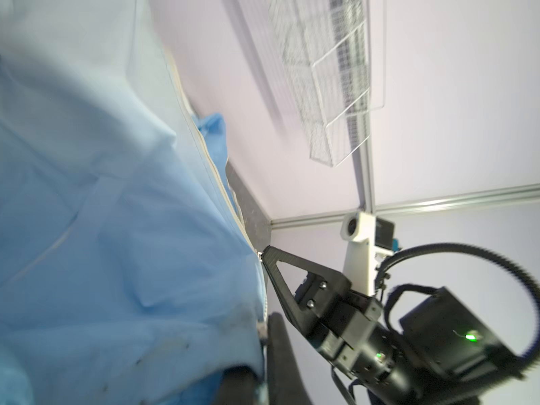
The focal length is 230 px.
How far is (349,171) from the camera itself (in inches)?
29.48

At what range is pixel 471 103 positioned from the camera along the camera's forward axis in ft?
1.777

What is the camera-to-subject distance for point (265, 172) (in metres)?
0.778

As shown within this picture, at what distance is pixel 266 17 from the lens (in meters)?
0.447

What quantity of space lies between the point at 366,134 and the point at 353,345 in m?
0.515

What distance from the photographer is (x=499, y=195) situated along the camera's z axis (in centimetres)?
75.0

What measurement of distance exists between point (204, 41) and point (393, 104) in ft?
1.472

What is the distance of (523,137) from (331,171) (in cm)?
45.9

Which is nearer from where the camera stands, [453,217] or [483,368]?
[483,368]

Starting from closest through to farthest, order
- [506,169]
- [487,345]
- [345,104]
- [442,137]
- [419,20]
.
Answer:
[487,345], [419,20], [345,104], [442,137], [506,169]

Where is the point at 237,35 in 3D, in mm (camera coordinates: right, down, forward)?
(-69, -328, 471)

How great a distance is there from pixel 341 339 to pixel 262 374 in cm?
15.1

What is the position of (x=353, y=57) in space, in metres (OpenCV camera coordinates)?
(0.166, -0.271, 0.462)

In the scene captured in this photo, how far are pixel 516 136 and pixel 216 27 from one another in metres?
0.758

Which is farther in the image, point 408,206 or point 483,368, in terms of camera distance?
point 408,206

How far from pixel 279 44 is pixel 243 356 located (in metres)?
0.540

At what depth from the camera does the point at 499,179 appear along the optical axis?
718mm

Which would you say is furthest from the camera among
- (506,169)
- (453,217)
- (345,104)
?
(453,217)

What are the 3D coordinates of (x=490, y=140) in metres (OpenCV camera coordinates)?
(0.559, -0.149, 0.615)

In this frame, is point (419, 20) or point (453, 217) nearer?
point (419, 20)

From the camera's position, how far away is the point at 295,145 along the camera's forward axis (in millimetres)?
681

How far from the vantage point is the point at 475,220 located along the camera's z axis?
76.2 cm

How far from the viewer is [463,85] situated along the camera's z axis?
51.1 cm
